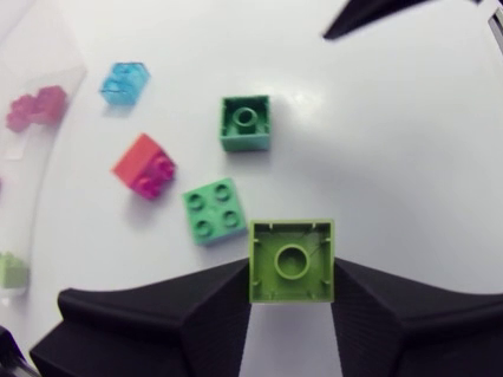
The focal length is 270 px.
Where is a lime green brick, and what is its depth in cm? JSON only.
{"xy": [292, 260], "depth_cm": 9.6}
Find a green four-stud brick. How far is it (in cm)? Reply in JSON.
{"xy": [215, 212], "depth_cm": 14.7}
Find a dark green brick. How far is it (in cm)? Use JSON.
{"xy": [243, 124], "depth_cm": 16.1}
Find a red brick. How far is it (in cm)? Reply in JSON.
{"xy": [143, 166], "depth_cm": 13.8}
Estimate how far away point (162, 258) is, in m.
0.154
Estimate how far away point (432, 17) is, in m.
0.253
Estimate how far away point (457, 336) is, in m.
0.038
